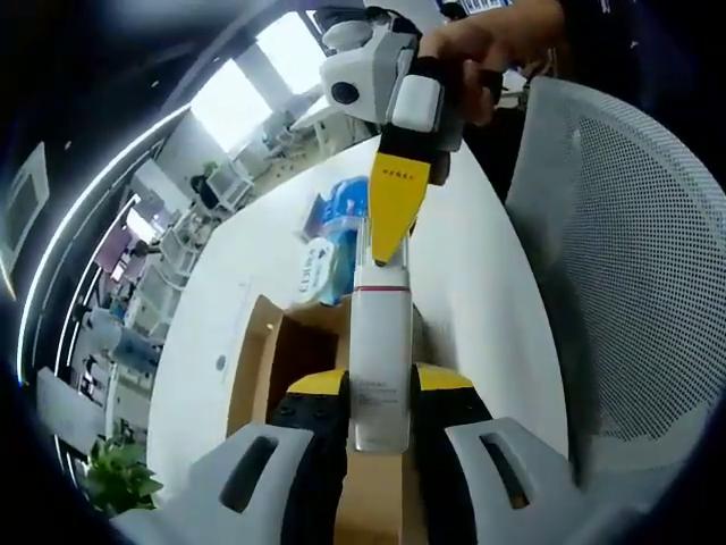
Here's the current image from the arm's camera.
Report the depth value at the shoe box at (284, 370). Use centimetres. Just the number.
24
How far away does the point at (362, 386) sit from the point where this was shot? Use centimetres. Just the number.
10
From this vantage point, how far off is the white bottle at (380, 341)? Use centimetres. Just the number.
10
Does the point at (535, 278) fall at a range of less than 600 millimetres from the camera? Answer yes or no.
Yes.
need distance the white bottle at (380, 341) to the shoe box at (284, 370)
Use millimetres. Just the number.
198
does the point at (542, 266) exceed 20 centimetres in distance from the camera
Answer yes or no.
Yes.
